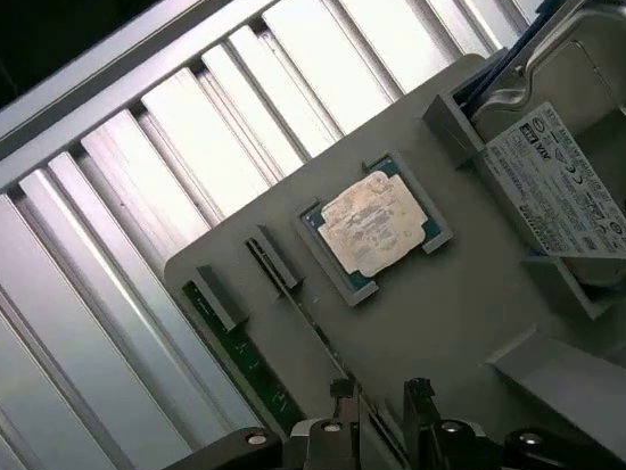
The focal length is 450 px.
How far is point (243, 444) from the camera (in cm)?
9.6
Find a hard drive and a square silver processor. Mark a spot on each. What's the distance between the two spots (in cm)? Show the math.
Hard drive: pixel (599, 124), depth ≈ 12.8 cm
Square silver processor: pixel (371, 229), depth ≈ 22.4 cm
Offset in the image plane ≈ 6.7 cm
Depth offset = 22.4 − 12.8 = 9.6 cm
Straight-line distance = √(offset in the image plane² + depth offset²) = √(6.7² + 9.6²) = 11.7 cm
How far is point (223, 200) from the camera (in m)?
0.242
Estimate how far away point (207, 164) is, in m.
0.242
